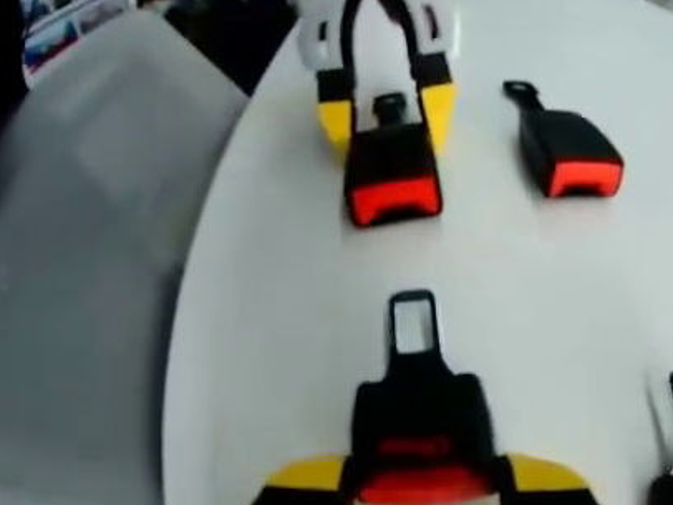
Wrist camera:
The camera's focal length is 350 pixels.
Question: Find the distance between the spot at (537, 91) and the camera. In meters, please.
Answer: Approx. 0.234 meters

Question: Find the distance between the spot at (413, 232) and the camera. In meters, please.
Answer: Approx. 0.184 meters

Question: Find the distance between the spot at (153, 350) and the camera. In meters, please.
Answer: Approx. 0.204 meters

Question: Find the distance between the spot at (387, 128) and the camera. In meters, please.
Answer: Approx. 0.210 meters

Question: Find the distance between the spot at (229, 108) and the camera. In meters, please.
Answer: Approx. 0.375 meters

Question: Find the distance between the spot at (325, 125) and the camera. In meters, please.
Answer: Approx. 0.211 meters

